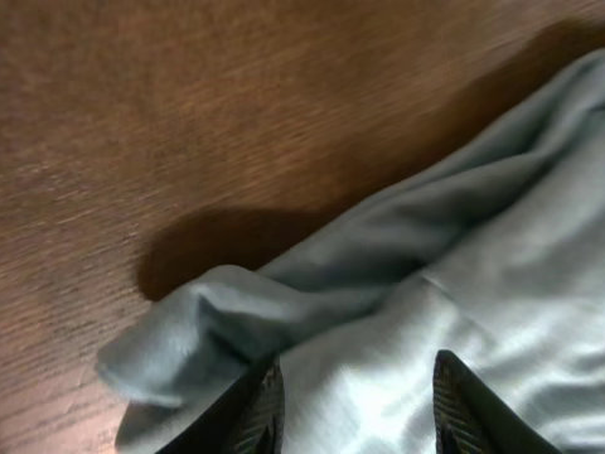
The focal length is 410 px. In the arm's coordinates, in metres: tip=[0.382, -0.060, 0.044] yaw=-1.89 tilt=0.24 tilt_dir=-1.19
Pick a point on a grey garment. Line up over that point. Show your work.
Grey garment: pixel (557, 257)
Spot straight below the gripper: (333, 287)
Offset right in the image ≈ 0.072 m
Offset up in the image ≈ 0.011 m
Image right, in the arm's axes = (cos(yaw), sin(yaw)) = (cos(-1.89), sin(-1.89)) = (-0.314, -0.949)
Image up, in the arm's axes = (-sin(yaw), cos(yaw)) = (0.949, -0.314)
Move = offset right × image right + offset up × image up = 0.072 × (-0.314, -0.949) + 0.011 × (0.949, -0.314) = (-0.012, -0.072) m
New position = tip + move = (0.382, -0.060) + (-0.012, -0.072) = (0.370, -0.132) m
Distance to move = √((-0.012)² + (-0.072)²) = 0.073 m
Lined up before the move (within 0.02 m)? 0.073 ≥ 0.02, so no
